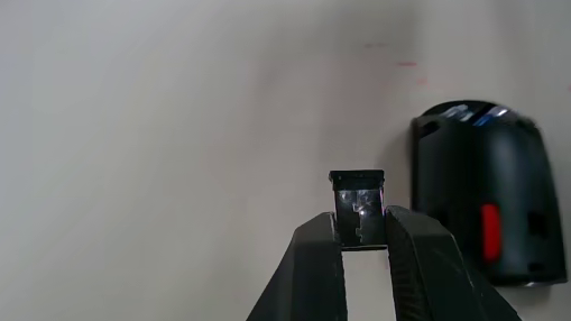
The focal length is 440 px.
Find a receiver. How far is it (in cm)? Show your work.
Pixel: (358, 209)
Opposite edges: (357, 171), (358, 249)
Size in the image = sqrt((358 - 357)**2 + (249 - 171)**2) = 78 px
Physical size ~ 1.8 cm
Depth = focal length * physical size / size in the image = 440 * 1.8 / 78 = 10.2 cm
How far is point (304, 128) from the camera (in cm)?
24.4
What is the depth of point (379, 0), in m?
0.321
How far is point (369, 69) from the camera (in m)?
0.271
